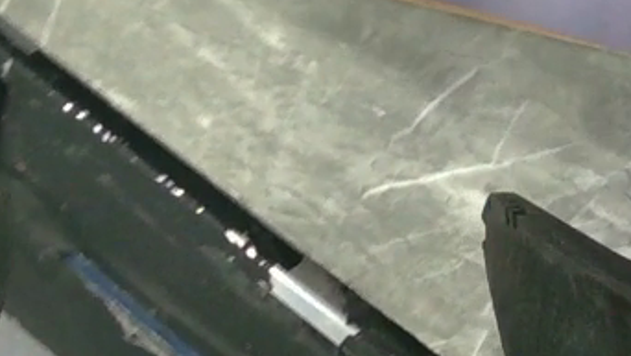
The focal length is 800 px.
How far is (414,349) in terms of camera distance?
0.757ft

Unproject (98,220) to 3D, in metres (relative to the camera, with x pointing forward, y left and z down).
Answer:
(0.265, 0.072, 0.014)

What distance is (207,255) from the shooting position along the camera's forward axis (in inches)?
9.78

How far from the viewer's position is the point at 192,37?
20.8 cm

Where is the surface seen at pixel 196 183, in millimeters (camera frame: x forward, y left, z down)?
(237, 36, 1)

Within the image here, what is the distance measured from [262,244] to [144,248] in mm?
46

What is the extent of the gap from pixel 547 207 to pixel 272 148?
7.2 cm

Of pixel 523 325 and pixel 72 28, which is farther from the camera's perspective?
pixel 72 28

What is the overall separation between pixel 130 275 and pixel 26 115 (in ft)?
0.209

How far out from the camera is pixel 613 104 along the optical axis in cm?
16.5

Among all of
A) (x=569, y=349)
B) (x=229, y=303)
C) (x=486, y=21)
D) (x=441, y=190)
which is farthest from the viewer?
(x=229, y=303)

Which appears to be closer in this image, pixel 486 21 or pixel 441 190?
pixel 486 21

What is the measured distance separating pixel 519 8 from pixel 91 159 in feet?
0.481

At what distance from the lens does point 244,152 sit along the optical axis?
0.221 meters

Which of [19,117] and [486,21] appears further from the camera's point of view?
[19,117]

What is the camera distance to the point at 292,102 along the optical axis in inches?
8.02

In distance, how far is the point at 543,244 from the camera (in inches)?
4.66

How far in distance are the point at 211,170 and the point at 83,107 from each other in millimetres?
47

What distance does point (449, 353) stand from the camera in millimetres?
223

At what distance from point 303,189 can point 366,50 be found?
48 mm

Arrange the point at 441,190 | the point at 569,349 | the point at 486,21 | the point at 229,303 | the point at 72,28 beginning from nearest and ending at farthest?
the point at 569,349, the point at 486,21, the point at 441,190, the point at 72,28, the point at 229,303

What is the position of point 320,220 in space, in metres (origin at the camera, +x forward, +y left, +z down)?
(0.220, -0.001, 0.011)

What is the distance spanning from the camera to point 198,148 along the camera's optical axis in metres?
0.229
